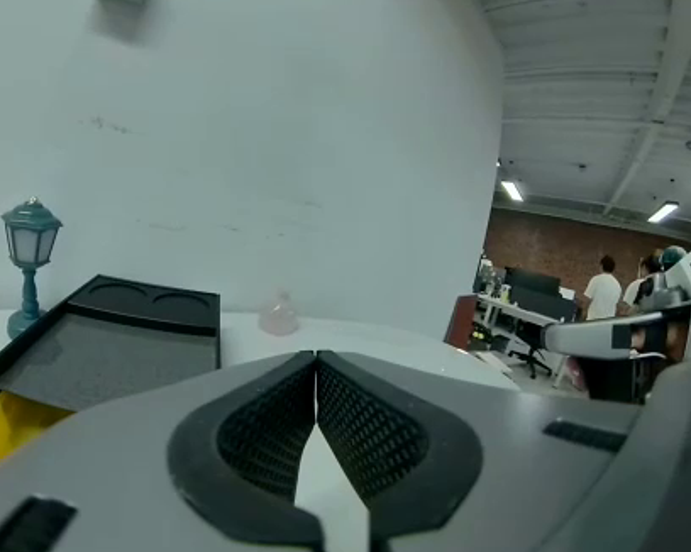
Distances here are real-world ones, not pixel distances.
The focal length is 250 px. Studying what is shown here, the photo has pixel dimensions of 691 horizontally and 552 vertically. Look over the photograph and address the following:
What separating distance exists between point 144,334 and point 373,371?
288mm

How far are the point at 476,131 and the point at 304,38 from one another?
3.784ft

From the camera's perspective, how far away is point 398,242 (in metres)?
0.893

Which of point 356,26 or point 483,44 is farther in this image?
point 483,44

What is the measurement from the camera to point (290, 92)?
44.4 cm

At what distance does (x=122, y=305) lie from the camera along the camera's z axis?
25.7 centimetres

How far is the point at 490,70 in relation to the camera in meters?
1.212

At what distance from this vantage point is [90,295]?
240 millimetres

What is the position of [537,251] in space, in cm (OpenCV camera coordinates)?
(353.6, -32.4, 419.9)

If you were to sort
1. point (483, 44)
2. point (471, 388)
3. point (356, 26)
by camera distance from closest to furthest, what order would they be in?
point (471, 388) → point (356, 26) → point (483, 44)

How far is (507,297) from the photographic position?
3230 millimetres

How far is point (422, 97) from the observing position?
76.9cm

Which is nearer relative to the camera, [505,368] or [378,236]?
[378,236]

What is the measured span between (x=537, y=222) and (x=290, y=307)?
17.436 feet

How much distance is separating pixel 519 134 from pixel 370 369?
397.6cm

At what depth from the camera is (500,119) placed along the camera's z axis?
1482 mm

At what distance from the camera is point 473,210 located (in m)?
1.379

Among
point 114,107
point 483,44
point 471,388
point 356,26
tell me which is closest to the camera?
point 471,388

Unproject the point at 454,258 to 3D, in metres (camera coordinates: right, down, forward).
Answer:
(0.584, -0.083, 1.333)

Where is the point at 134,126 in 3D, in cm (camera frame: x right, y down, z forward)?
(-33.8, -23.1, 27.9)

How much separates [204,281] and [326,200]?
34.2 centimetres

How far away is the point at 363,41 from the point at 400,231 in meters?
0.611

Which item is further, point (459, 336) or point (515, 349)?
point (515, 349)
